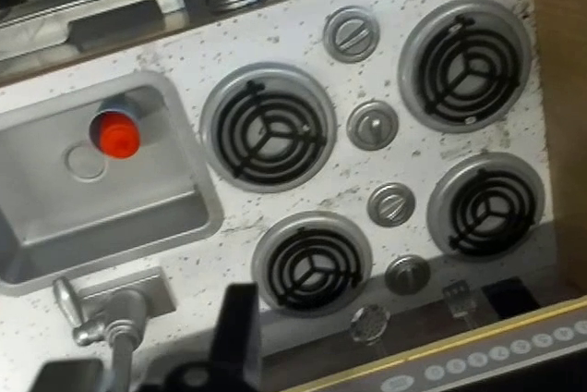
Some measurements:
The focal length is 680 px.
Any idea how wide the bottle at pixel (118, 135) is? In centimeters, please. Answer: 4.5 cm
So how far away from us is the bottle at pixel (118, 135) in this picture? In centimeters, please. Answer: 60.8 cm
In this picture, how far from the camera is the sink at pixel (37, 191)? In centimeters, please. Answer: 71.9 cm
